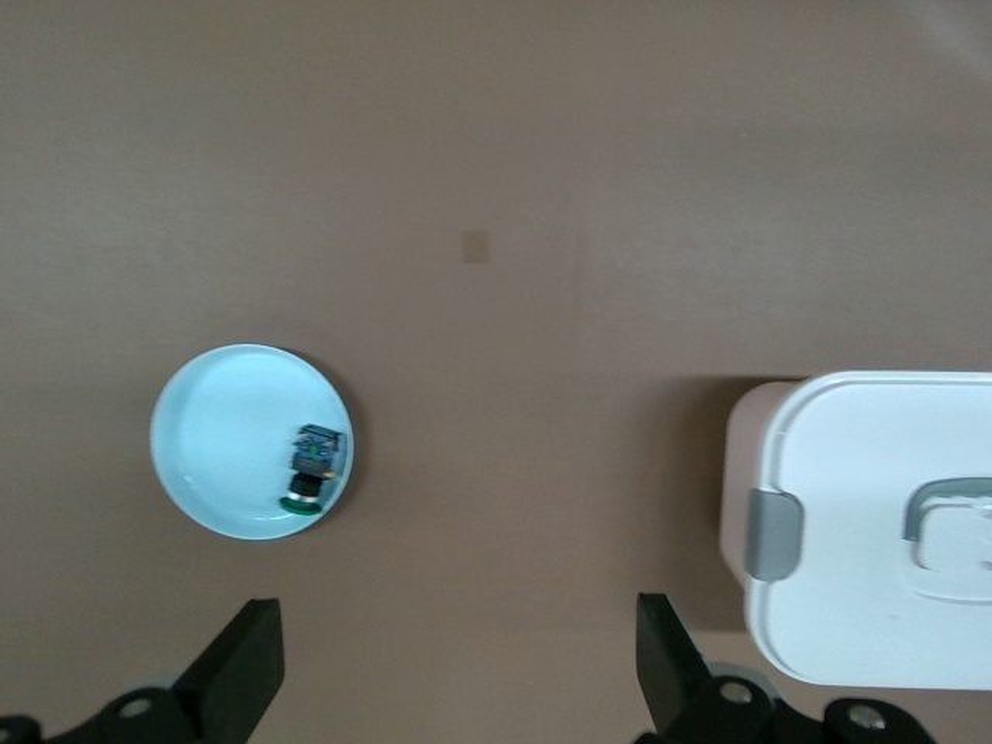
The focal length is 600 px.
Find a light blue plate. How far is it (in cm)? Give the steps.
Pixel: (233, 409)
Edge pixels: (151, 441), (352, 441)
Size in pixels = 352 - 151 = 201 px
True size ~ 18.7 cm
Distance = focal length * true size / size in pixels = 600 * 18.7 / 201 = 55.8 cm
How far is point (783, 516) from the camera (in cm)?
42.8
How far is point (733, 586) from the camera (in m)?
0.595
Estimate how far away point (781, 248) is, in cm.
55.9
